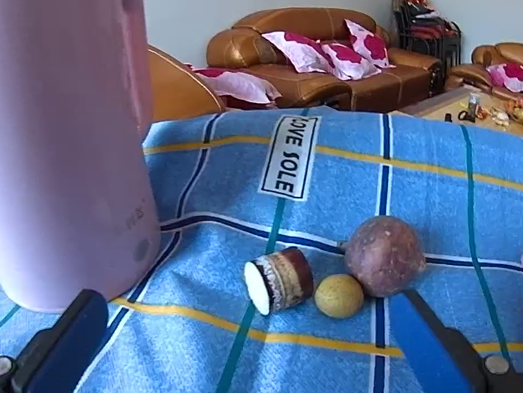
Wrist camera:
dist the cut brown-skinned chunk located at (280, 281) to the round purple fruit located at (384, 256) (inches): 2
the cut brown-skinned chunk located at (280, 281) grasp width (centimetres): 4
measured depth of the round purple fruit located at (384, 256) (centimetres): 17
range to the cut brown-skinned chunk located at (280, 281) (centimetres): 18
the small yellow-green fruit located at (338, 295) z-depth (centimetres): 18
